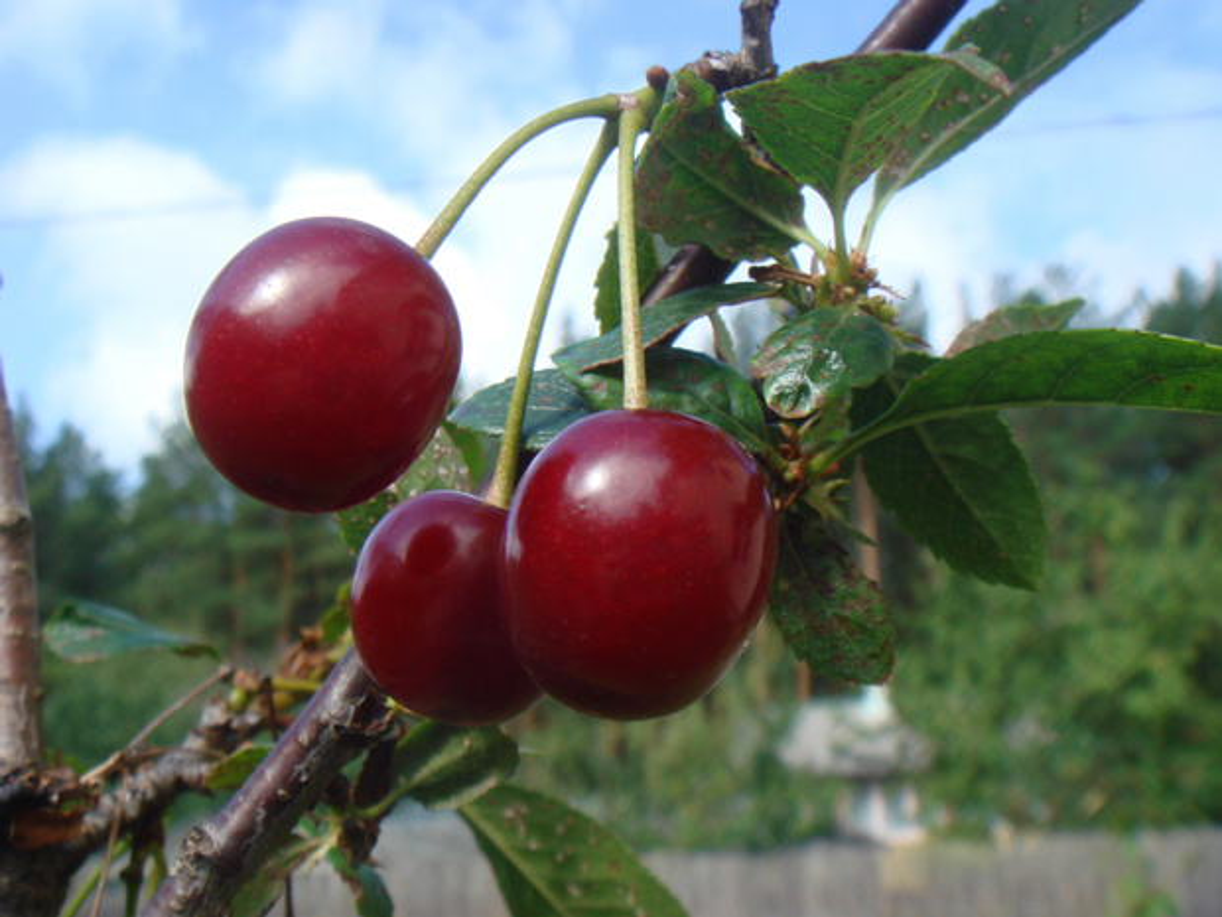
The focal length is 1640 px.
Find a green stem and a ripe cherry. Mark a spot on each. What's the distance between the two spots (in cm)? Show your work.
Green stem: pixel (537, 322), depth: about 12.5 cm
Ripe cherry: pixel (635, 561), depth: about 10.5 cm
Difference in the image plane: about 1.8 cm
Depth difference = 12.5 - 10.5 = 2.0 cm
Distance = sqrt(difference in the image plane^2 + depth difference^2) = sqrt(1.8^2 + 2.0^2) = 2.7 cm
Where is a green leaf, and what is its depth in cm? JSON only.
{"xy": [846, 113], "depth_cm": 12.4}
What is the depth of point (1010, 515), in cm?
14.7
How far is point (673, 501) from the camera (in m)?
0.106
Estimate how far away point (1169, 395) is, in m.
0.116
